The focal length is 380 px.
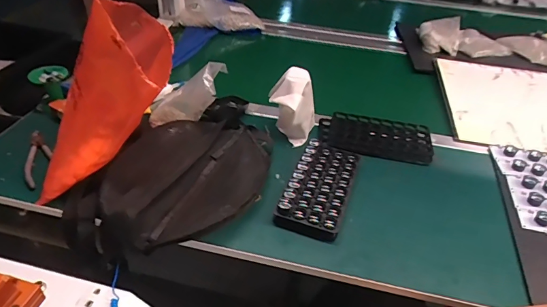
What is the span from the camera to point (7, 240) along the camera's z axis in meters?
1.422

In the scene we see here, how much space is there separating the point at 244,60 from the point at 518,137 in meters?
0.804

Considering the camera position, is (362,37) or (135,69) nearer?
(135,69)

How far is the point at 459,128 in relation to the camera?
854mm

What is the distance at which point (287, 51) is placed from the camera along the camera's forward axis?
123.9 cm

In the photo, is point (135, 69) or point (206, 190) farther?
point (206, 190)

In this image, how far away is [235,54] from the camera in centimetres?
122.4

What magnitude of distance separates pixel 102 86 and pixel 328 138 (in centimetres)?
41.4

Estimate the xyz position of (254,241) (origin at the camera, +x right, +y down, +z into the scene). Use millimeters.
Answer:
(-26, 124, 538)

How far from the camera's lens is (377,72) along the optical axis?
3.958 feet

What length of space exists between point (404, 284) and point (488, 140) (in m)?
0.480

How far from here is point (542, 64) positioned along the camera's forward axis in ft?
3.592

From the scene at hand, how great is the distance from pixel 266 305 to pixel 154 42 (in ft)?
2.711

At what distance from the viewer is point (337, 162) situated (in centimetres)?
67.1

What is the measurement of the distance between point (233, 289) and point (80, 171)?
2.236ft

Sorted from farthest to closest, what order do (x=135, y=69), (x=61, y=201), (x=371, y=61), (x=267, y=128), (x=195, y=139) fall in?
(x=371, y=61), (x=267, y=128), (x=195, y=139), (x=61, y=201), (x=135, y=69)

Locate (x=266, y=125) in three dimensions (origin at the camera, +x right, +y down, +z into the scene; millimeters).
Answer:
(-14, -55, 768)

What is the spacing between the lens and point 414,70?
102.8 cm

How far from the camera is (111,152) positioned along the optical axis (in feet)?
1.900

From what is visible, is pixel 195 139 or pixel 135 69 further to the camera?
pixel 195 139

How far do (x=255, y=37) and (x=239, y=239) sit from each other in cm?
78.6

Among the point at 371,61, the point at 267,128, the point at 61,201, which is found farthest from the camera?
the point at 371,61

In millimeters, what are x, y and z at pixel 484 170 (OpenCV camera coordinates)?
(389, 32, 709)
